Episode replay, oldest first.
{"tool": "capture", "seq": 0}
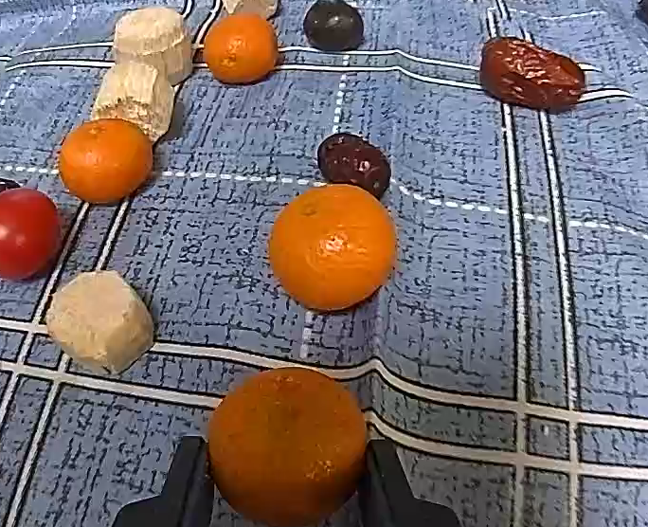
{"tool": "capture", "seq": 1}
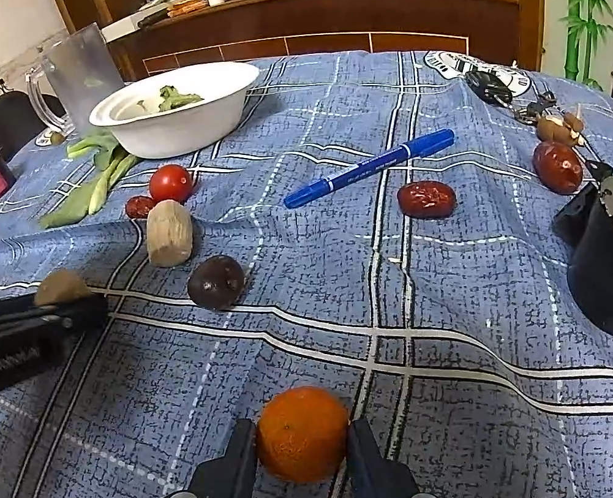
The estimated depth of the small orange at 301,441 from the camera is 9.8 cm.
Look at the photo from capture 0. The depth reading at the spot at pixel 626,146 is 20.8 cm.
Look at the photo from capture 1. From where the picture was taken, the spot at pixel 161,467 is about 12.2 cm away.
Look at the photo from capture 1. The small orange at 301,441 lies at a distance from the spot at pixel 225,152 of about 24.6 cm.
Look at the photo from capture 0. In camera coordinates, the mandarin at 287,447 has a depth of 10.6 cm.
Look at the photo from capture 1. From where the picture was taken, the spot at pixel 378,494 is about 6.9 cm away.
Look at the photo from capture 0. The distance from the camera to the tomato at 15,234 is 16.6 cm.
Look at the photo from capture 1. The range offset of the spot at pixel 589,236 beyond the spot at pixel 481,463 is 3.0 cm.
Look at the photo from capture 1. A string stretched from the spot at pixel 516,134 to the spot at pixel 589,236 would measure 15.9 cm.
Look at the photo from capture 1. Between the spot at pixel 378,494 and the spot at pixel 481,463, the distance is 5.9 cm.
